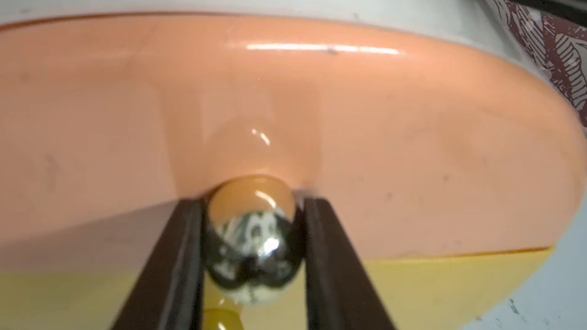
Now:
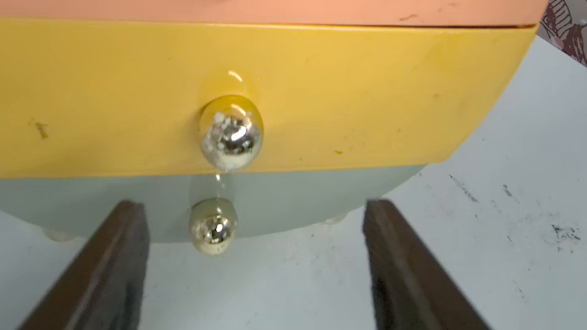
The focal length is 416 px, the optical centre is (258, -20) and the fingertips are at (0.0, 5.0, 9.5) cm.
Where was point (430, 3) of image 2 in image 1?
[432, 242]
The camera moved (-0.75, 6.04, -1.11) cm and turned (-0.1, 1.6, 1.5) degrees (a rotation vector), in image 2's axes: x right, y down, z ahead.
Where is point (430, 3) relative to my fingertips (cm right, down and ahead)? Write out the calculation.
Match in image 1: (432, 242)
Lens distortion: small
Without the rotation = (432, 242) rotated by (0.1, -1.6, -1.5) degrees = (425, 234)
Shift in y = 234 − 3 = 231 px
Pixels from centre = 234 − (-20) = 254 px
Depth = (focal length × move down − pixels from centre × move ahead) ÷ shift = (416 × 6.04 − 254 × (-1.11)) ÷ 231 = (2512.64 − (-281.94)) ÷ 231 = 2794.58 ÷ 231 = 12.1 cm
Right of the camera = (x − centre x) × depth ÷ focal length = (430 − 258) × 12.1 ÷ 416 = 5.0 cm
Down from the camera = (y − centre y) × depth ÷ focal length = (3 − (-20)) × 12.1 ÷ 416 = 0.7 cm
From the fingertips = (right, down, depth) − fingertips = (5.0, 0.7, 12.1) − (0.0, 5.0, 9.5) = (5.0, -4.3, 2.6) cm
Between the fingers? no
